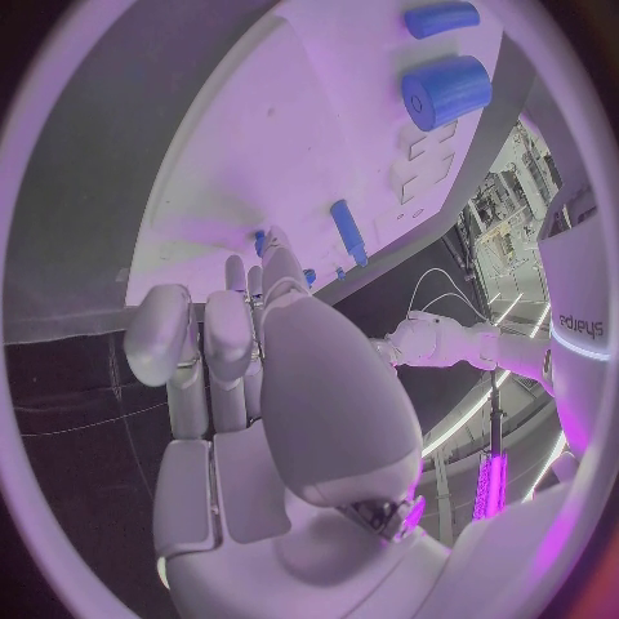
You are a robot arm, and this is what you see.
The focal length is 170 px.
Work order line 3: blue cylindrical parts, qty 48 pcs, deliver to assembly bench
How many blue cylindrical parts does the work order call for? 48 pcs
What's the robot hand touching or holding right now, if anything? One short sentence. The fingertips are at a small blue piece on the white surface, but it's not clear whether it's gripped.
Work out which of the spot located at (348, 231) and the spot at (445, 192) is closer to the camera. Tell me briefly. Going with the spot located at (348, 231).
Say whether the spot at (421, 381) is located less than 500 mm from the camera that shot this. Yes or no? No.
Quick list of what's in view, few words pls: Robot hand, second robot arm, white tabletop, blue parts, white blocks, light strips
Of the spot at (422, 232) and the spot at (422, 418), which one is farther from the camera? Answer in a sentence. The more distant is the spot at (422, 418).
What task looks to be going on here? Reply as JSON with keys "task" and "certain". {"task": "reaching for or handling small blue parts on a white table", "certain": false}
